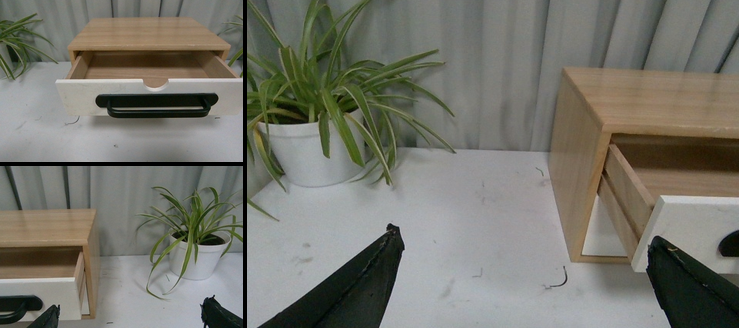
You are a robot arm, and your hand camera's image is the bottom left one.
The sideways correction needed to align the end effector with the drawer seen at x=33, y=290 is 11.4 centimeters left.
The gripper's remaining advance to be level with the drawer seen at x=33, y=290 is 12.1 centimeters.
